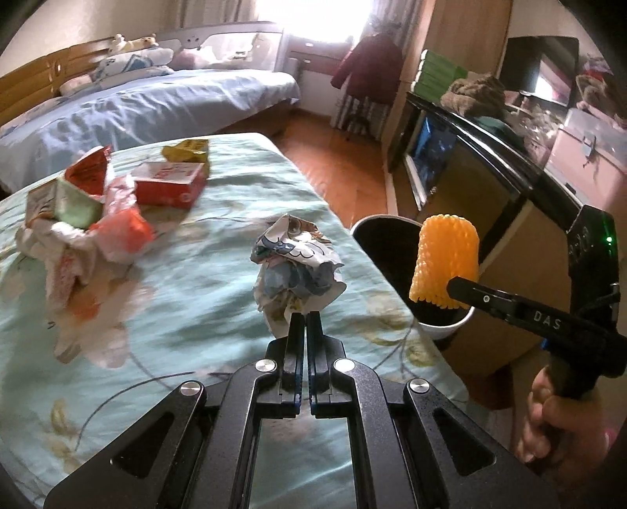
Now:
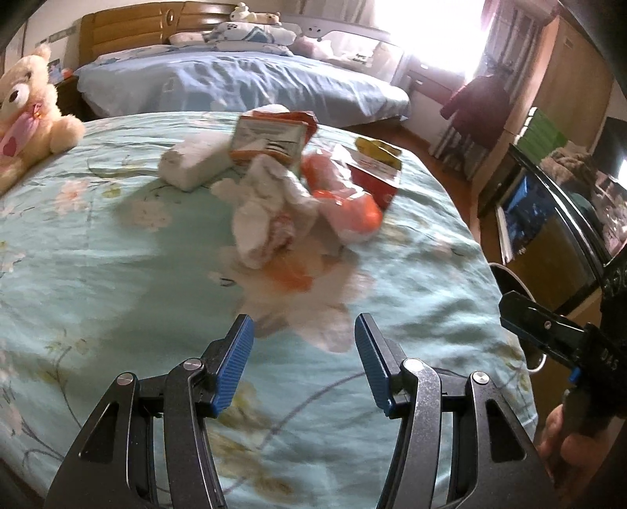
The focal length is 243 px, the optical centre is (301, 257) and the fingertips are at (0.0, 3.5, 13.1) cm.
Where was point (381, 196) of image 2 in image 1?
[178, 198]
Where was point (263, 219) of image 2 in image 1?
[51, 269]
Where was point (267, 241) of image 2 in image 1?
[56, 286]
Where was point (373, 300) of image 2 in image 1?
[151, 310]
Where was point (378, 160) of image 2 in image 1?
[181, 162]
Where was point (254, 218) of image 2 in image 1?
[49, 270]
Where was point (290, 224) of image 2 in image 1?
[74, 264]
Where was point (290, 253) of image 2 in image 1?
[86, 287]
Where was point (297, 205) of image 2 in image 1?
[74, 246]
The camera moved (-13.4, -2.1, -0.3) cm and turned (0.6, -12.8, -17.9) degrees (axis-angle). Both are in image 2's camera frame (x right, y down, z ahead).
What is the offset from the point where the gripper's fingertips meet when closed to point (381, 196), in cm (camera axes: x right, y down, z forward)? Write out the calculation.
Same point in image 1: (178, 198)
Lens distortion: too large to triangulate
Depth: about 23.8 cm
Right of the camera: about 8.3 cm
Down from the camera: about -6.4 cm
Offset = (right, down, depth) - fingertips = (8.3, -6.4, 23.8) - (0.0, 3.5, 13.1) = (8.3, -9.9, 10.7) cm
Is that point where the fingertips would close? no
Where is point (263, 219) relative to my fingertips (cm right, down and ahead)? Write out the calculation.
Same point in image 1: (51, 269)
Lens distortion: too large to triangulate
Depth: about 15.2 cm
Right of the camera = (x - centre x) * depth / focal length = (263 - 301) * 15.2 / 243 = -2.4 cm
Down from the camera = (y - centre y) * depth / focal length = (219 - 257) * 15.2 / 243 = -2.4 cm
Offset = (right, down, depth) - fingertips = (-2.4, -2.4, 15.2) - (0.0, 3.5, 13.1) = (-2.4, -5.9, 2.1) cm
Is that point where the fingertips would close? no
